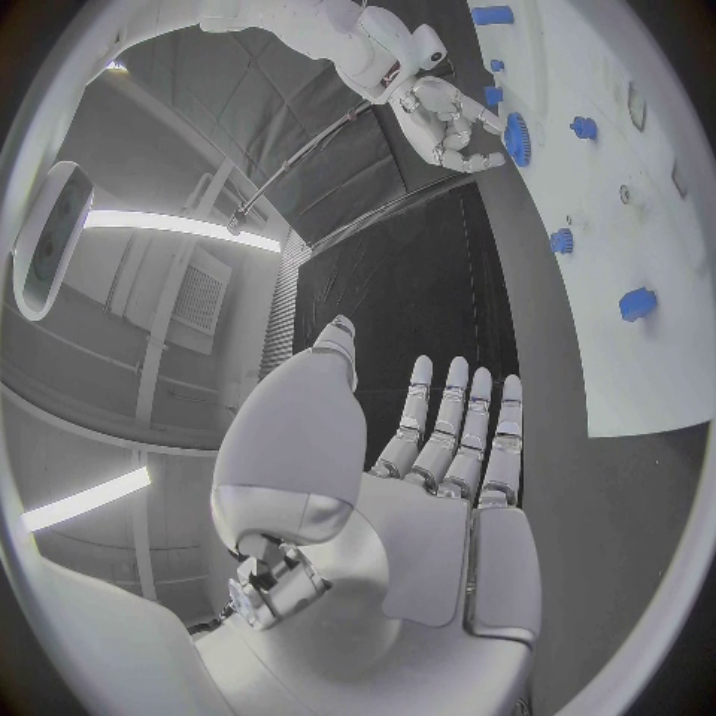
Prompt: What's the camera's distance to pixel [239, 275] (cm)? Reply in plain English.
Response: From the lens, pixel [239, 275] is about 210.2 cm away.

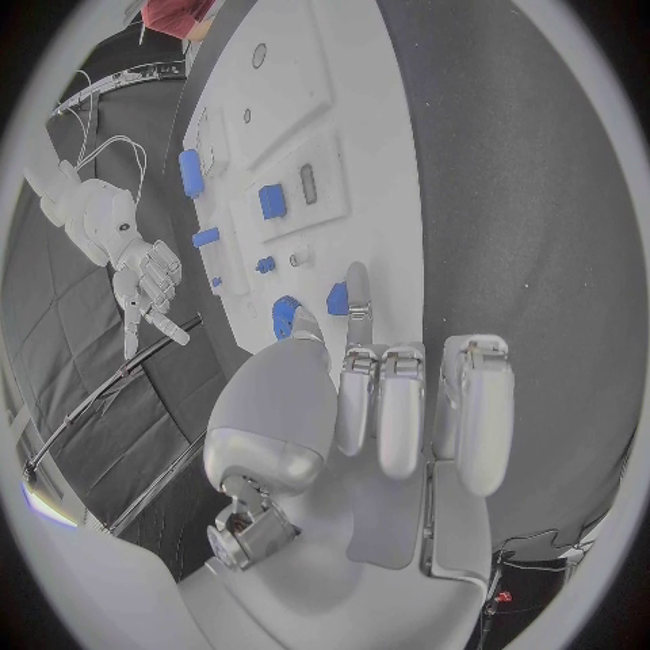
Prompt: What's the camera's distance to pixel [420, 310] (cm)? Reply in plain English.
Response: From the lens, pixel [420, 310] is about 11.9 cm away.

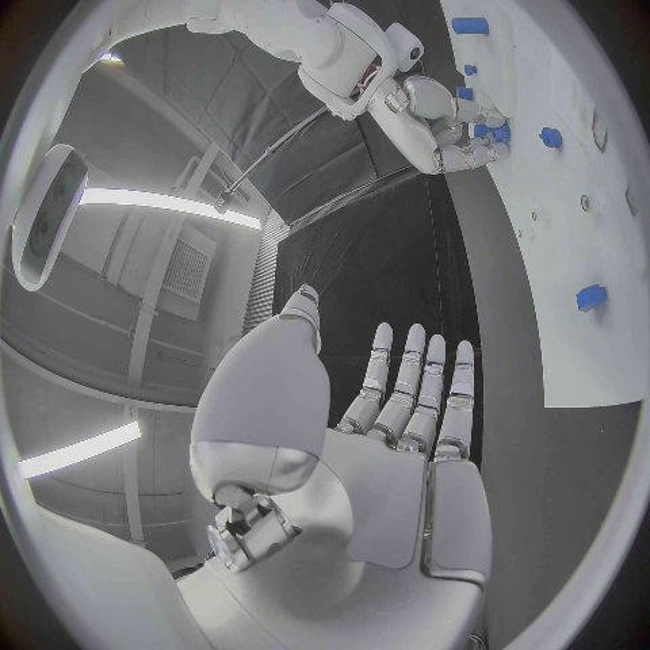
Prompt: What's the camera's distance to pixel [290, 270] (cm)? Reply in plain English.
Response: From the lens, pixel [290, 270] is about 134.2 cm away.

